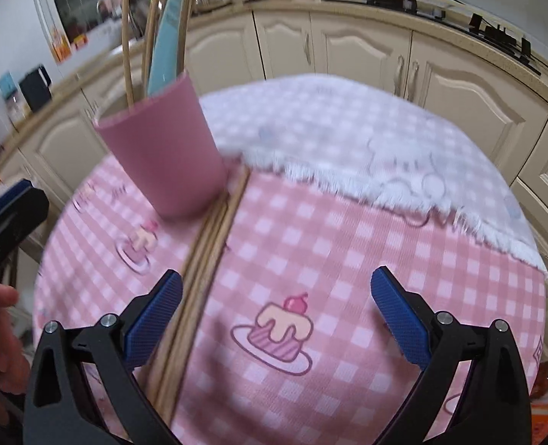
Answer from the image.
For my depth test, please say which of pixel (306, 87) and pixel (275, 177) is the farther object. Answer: Depth comparison of pixel (306, 87) and pixel (275, 177): the farther is pixel (306, 87).
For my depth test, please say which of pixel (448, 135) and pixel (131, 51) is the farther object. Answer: Depth comparison of pixel (448, 135) and pixel (131, 51): the farther is pixel (131, 51).
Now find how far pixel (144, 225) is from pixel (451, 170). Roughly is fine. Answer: Pixel (451, 170) and pixel (144, 225) are 0.30m apart.
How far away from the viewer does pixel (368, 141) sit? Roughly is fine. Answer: In camera coordinates, pixel (368, 141) has a depth of 0.21m.
